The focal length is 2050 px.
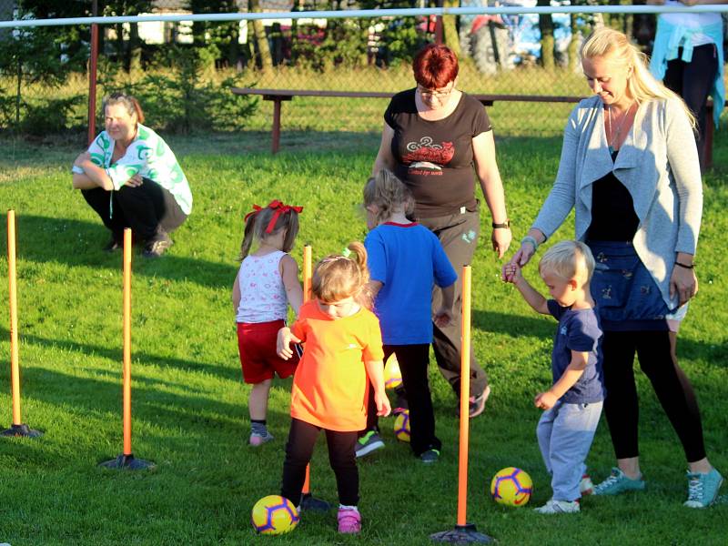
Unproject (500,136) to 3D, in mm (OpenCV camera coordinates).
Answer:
(1692, -1680, 25315)

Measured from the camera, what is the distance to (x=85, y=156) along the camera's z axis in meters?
16.5

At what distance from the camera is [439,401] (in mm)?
12530

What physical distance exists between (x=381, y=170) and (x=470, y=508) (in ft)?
6.31

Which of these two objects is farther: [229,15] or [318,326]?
[229,15]

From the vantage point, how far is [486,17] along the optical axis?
36.0 m

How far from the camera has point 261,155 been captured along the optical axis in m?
23.1

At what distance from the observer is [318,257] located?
17.1 m

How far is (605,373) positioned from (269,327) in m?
2.10

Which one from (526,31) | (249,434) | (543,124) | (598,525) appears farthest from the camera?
(526,31)

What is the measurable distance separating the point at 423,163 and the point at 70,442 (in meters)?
2.36

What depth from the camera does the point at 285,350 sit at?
8.64m

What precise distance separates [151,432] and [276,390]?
185 cm

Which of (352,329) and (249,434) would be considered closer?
(352,329)

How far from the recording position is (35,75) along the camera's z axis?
90.3 feet

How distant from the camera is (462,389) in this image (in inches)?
318

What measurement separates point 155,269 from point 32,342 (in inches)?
90.5

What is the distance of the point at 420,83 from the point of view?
34.3 ft

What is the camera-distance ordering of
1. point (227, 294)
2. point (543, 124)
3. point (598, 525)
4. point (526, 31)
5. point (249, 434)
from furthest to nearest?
point (526, 31)
point (543, 124)
point (227, 294)
point (249, 434)
point (598, 525)

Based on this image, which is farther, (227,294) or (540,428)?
(227,294)

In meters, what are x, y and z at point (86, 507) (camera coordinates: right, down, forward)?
(-1.21, 1.02, 8.96)

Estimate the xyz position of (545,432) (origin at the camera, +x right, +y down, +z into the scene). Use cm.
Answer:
(81, 71, 910)

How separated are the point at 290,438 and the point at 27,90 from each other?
19246 mm
